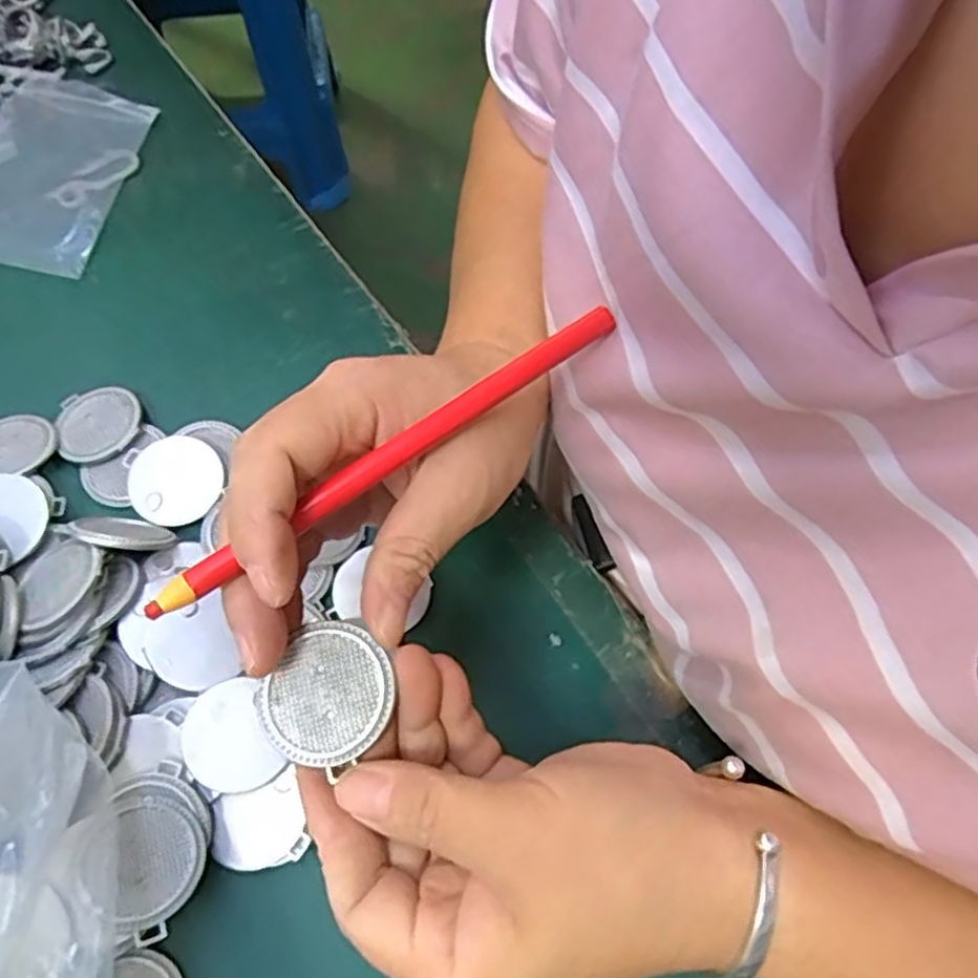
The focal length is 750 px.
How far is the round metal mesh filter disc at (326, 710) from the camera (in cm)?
21.9
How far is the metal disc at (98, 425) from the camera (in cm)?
34.6
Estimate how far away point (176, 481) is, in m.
0.332
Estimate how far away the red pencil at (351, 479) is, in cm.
22.0
